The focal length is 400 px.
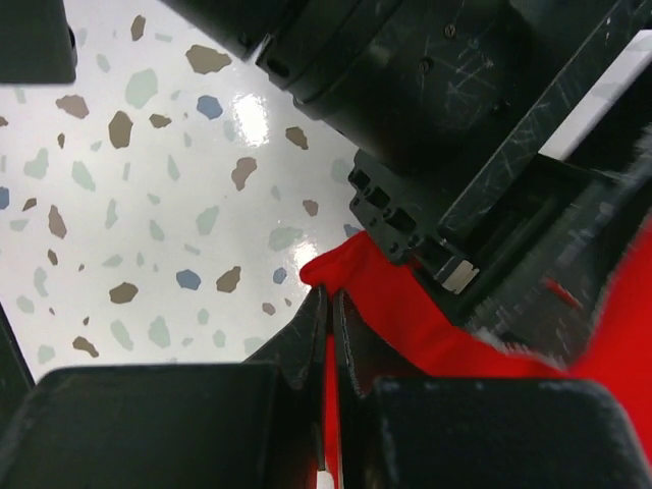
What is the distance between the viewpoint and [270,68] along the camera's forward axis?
0.324ft

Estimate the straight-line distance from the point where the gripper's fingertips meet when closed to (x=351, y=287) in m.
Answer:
0.012

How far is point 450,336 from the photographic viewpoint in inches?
7.18

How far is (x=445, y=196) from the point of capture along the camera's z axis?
0.105 metres

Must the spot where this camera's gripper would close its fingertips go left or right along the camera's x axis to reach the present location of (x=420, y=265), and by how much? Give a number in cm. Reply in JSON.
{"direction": "right", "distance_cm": 2.7}

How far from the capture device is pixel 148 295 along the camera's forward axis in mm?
244

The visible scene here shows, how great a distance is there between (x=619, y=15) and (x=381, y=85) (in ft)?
0.177

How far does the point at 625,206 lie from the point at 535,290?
0.034 meters

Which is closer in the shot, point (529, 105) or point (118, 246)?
point (529, 105)

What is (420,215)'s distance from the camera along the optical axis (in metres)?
0.111

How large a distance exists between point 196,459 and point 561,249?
4.07 inches

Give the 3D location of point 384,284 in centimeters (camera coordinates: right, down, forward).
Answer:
(2.1, 1.4, 16.8)

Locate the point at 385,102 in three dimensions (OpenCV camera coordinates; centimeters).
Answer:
(1.3, -3.6, 9.8)

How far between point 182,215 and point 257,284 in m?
0.060

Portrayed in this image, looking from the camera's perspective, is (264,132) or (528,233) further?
(264,132)

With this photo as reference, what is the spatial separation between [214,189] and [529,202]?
0.571 ft

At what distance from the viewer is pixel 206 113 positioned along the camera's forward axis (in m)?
0.224

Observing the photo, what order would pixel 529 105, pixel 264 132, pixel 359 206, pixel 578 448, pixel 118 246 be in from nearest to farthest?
pixel 578 448
pixel 529 105
pixel 359 206
pixel 264 132
pixel 118 246

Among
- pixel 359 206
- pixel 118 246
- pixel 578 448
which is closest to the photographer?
pixel 578 448

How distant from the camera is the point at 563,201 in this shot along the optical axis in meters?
0.100

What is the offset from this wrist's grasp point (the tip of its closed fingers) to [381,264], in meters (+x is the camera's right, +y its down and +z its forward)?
(0.020, -0.012, 0.013)

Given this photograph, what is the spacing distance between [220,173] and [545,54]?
175 millimetres

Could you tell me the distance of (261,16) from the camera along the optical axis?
87 mm

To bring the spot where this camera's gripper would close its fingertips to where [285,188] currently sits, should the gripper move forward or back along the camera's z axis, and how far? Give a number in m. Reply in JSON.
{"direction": "forward", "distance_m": 0.072}

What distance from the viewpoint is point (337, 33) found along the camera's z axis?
8.7 centimetres

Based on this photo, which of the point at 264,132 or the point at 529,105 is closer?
the point at 529,105

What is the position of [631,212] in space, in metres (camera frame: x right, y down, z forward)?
(0.085, -0.011, 0.113)
